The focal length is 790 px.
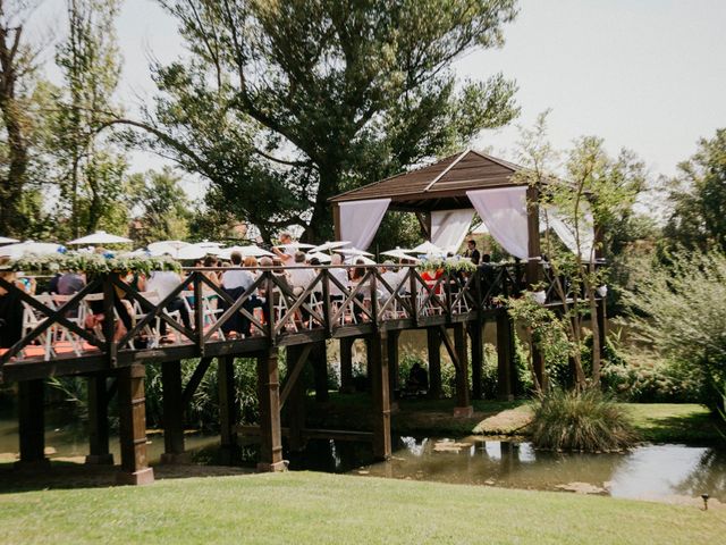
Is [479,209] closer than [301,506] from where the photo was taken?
No

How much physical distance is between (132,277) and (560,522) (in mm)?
6909

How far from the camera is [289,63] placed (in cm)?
2758

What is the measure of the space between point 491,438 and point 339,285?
5395 mm

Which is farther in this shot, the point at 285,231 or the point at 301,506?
the point at 285,231

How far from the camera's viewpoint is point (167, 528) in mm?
7703

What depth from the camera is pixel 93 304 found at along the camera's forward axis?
10.5 m

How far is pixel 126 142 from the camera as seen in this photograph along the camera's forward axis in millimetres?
28094

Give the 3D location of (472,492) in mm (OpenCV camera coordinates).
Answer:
(1529, 3065, 11078)

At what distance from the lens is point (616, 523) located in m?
9.18

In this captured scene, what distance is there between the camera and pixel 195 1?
1128 inches

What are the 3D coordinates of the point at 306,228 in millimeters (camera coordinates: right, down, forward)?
(-2027, -1577, 28641)

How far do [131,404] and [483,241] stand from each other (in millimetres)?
42301

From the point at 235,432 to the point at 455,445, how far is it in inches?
192

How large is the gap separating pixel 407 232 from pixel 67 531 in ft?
71.5

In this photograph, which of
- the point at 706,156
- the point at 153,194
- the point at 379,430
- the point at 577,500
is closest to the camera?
the point at 577,500

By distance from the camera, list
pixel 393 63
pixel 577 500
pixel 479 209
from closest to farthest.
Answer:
pixel 577 500
pixel 479 209
pixel 393 63

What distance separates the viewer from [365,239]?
21266 millimetres

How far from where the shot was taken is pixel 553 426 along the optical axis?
16.1 m

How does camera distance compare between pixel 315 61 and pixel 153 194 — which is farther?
pixel 153 194

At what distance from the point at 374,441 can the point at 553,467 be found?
352 cm

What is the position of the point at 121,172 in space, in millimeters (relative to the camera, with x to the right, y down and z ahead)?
(-8137, -3389, 26781)

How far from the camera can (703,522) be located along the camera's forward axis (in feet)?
31.4
